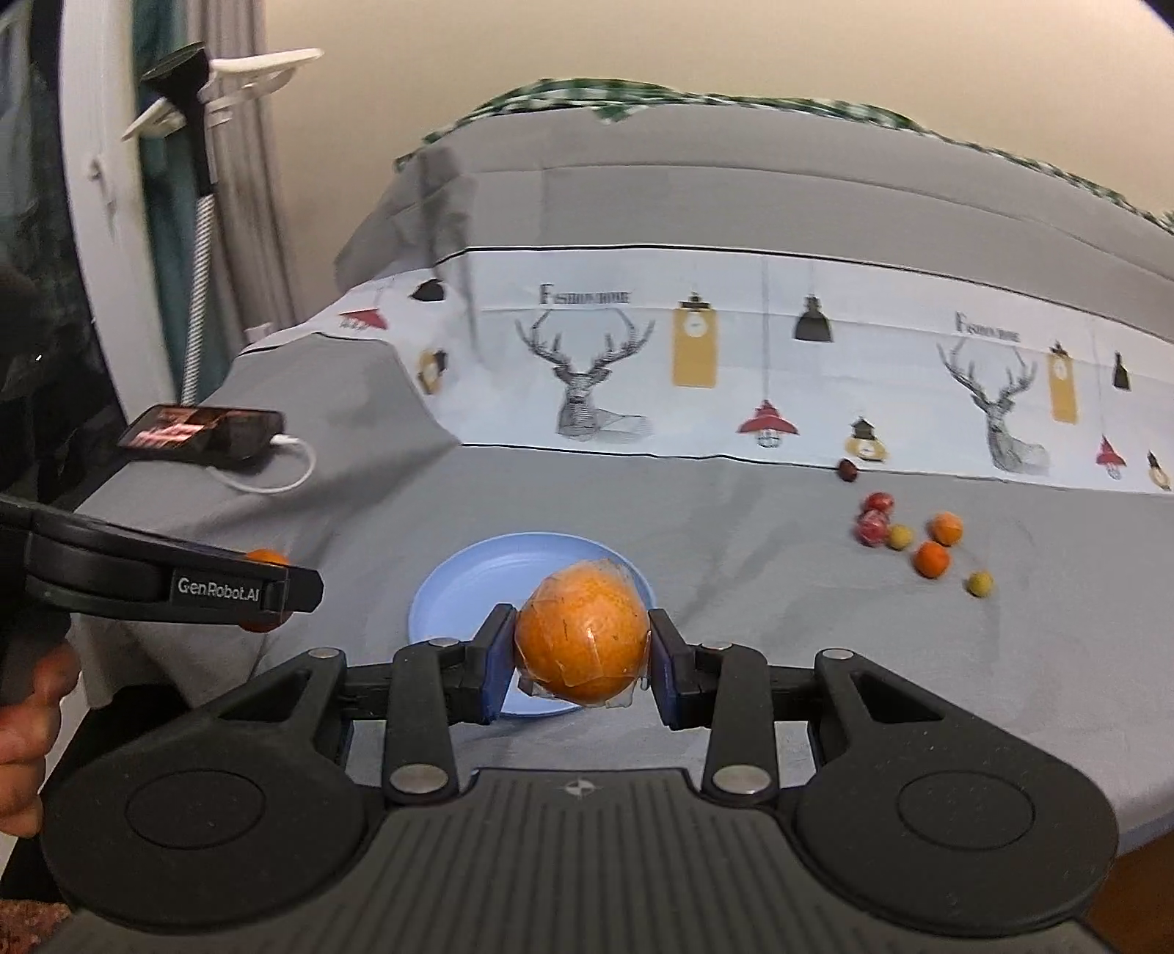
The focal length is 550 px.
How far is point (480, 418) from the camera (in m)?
0.744
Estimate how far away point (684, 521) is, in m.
0.575
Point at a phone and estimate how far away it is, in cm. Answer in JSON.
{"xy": [230, 439], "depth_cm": 40.2}
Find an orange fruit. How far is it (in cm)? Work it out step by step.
Position in the image: (580, 634)
Opposite edges: (534, 592), (639, 673)
Span in pixels = sqrt((639 - 534)**2 + (673 - 592)**2) = 133 px
True span ~ 3.3 cm
Depth = focal length * true span / span in pixels = 550 * 3.3 / 133 = 13.6 cm
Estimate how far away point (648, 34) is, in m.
0.696
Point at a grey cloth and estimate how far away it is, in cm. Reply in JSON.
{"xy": [752, 555], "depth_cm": 52.5}
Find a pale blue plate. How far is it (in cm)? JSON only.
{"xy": [495, 571], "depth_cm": 50.3}
